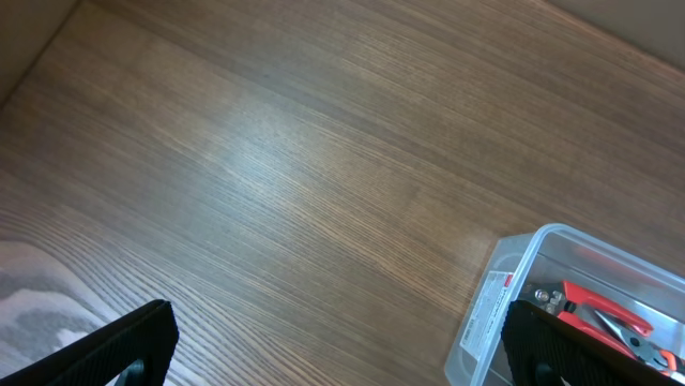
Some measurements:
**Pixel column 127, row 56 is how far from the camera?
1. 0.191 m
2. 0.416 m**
2

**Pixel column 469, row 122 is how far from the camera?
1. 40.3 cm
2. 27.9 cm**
1

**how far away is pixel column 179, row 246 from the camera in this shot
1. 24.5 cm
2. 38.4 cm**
2

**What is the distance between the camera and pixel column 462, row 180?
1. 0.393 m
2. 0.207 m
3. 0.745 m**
1

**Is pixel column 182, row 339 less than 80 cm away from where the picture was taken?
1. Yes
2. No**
1

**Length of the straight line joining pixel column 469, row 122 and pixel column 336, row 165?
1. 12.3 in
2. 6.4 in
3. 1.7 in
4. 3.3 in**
2

